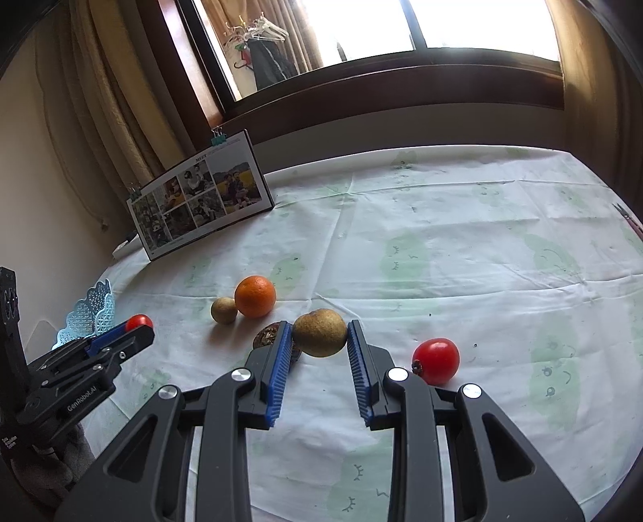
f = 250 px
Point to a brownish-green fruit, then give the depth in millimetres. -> x=319, y=332, 113 mm
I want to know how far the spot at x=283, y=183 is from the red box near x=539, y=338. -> red box not found
